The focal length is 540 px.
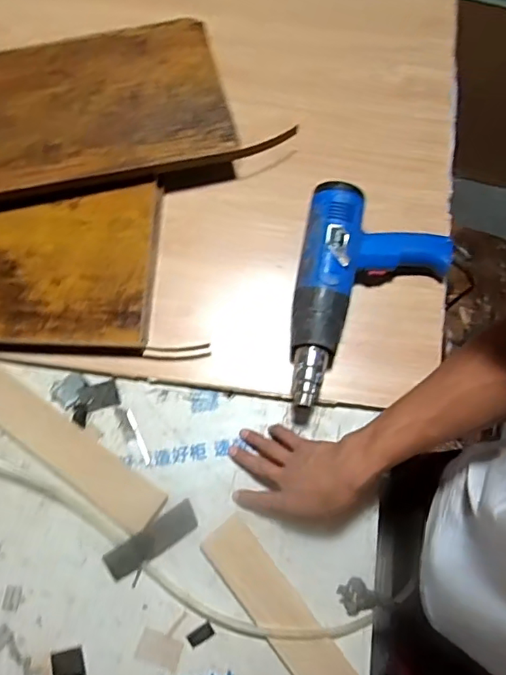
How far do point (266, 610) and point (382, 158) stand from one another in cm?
61.6

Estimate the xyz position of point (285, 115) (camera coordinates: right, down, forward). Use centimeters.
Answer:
(4.8, -33.0, 80.1)

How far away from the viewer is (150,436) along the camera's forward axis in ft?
2.231

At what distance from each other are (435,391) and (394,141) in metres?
0.434

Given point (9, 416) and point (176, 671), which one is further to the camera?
point (9, 416)

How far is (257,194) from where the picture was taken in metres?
0.763

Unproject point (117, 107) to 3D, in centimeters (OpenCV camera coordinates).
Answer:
(-18.4, -31.2, 73.3)

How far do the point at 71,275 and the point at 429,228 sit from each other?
0.489m

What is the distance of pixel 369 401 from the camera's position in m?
0.673

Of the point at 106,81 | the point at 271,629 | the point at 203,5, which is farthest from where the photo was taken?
the point at 203,5

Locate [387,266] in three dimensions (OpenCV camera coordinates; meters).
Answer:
(0.172, -0.091, 0.691)

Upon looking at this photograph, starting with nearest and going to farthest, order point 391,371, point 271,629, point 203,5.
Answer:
point 271,629
point 391,371
point 203,5

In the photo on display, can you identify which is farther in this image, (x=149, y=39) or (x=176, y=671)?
(x=149, y=39)

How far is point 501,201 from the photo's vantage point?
176.8 cm

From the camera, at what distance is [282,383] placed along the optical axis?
2.260 feet

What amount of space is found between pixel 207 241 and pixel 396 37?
444mm

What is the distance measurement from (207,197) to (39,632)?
580mm

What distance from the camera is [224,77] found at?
79.0 cm

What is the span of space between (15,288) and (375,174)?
0.513 m

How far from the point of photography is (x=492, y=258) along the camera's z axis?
156.6 centimetres

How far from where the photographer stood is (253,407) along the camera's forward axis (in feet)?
2.256

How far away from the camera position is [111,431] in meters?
0.679
